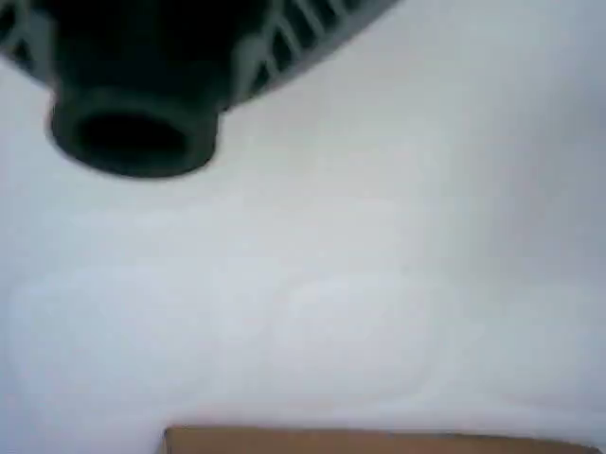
(1) What depth would a depth sensor at the camera report for the spot at column 319, row 434?
Solution: About 6.8 inches
(2) Distance between the spot at column 570, row 375 and the spot at column 441, row 440 please
Solution: About 2.2 inches
(3) Is the spot at column 586, row 374 nearer than 3 inches to the camera or not? (yes/no)
Solution: No
(4) What's the depth to the spot at column 584, row 392?
Solution: About 6.4 inches
(5) Could you estimate how far the spot at column 569, row 401 is from the camera?
Solution: About 6.4 inches
(6) Let me know the depth of the spot at column 277, row 430.
Solution: About 6.9 inches
(7) Find the real distance, not the image one, between the spot at column 586, row 374 and the spot at column 584, row 392.
Solution: About 0.3 inches
(8) What depth does the camera see the spot at column 441, row 440 at?
Solution: About 6.5 inches
